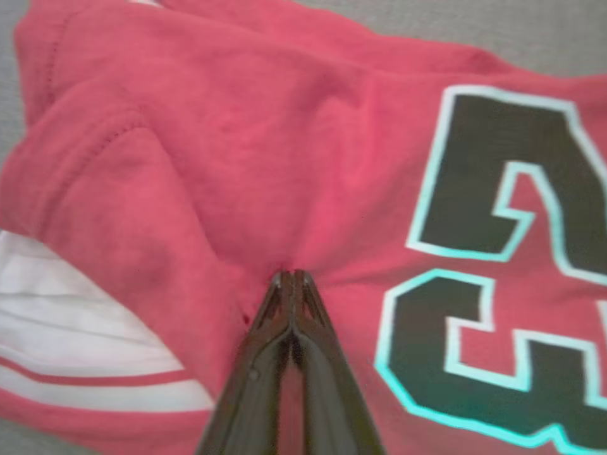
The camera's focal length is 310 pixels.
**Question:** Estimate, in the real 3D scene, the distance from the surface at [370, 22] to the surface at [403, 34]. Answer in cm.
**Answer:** approx 2 centimetres

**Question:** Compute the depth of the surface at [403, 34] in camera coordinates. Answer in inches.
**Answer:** That's 6 inches.

